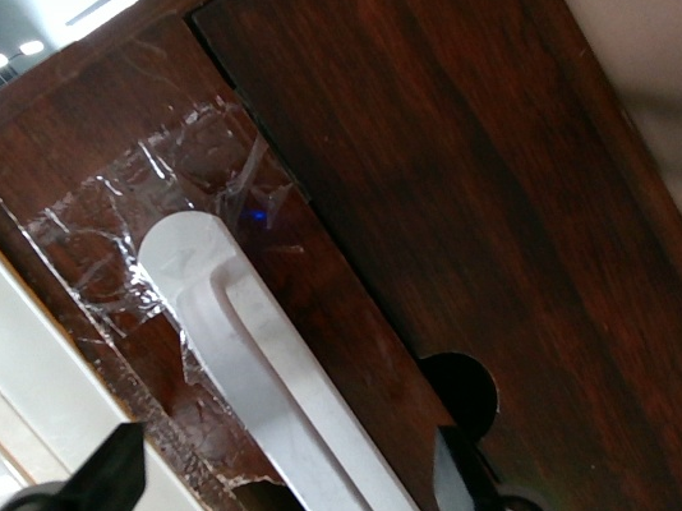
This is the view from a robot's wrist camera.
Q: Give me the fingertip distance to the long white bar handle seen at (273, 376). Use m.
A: about 0.018 m
